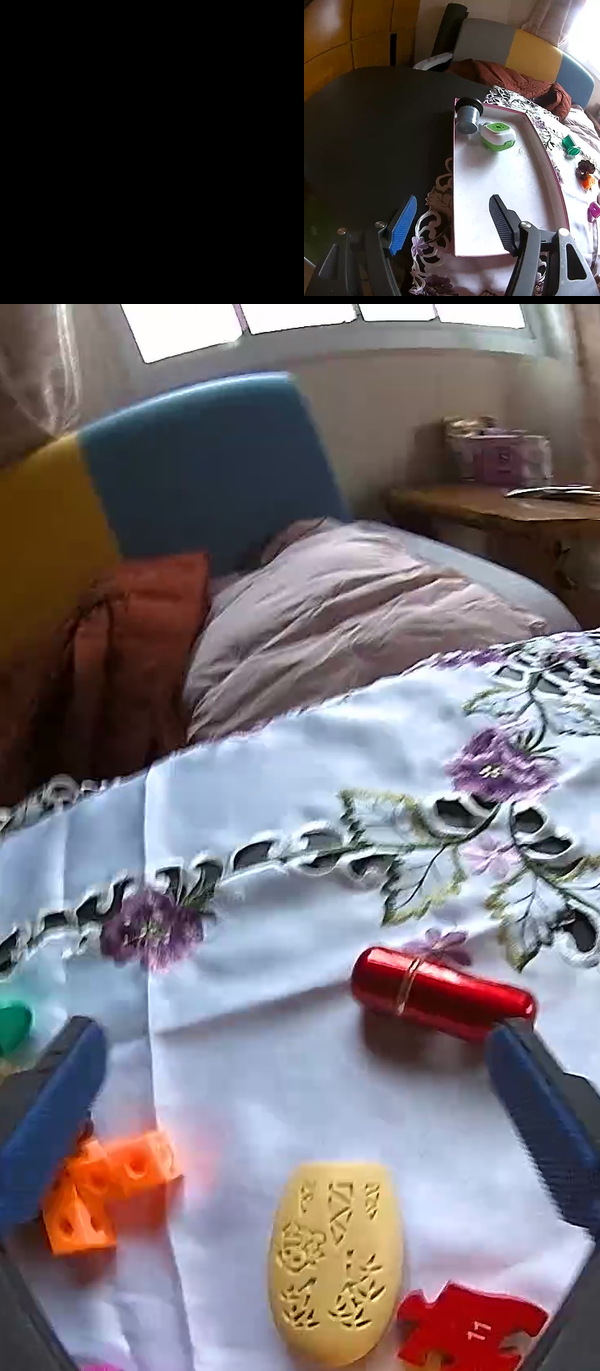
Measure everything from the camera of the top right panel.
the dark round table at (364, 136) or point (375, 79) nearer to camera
The dark round table at (364, 136).
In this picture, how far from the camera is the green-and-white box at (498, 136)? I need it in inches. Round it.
8 in.
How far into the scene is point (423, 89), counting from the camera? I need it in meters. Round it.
0.37 m.
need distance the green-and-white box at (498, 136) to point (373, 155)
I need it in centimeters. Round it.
20 cm.
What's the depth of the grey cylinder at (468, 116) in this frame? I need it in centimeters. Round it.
24 cm.
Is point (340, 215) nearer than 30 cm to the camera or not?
Yes.
